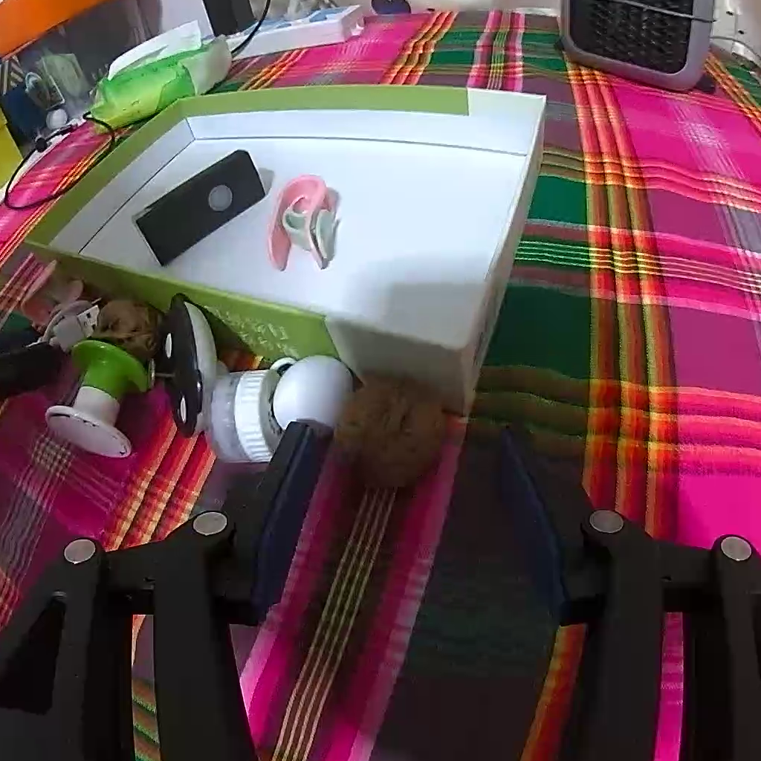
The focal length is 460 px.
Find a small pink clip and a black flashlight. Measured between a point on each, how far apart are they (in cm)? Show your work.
Small pink clip: pixel (305, 223), depth ≈ 18.4 cm
Black flashlight: pixel (201, 206), depth ≈ 20.1 cm
Difference in the image plane ≈ 5.9 cm
Depth difference = 20.1 − 18.4 = 1.7 cm
Total distance = √(difference in the image plane² + depth difference²) = √(5.9² + 1.7²) = 6.1 cm
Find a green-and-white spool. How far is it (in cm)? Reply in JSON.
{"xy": [97, 390], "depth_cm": 13.2}
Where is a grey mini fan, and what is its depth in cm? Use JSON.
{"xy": [636, 0], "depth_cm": 23.2}
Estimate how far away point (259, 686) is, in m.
0.090
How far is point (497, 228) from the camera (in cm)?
18.5
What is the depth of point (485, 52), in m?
0.333
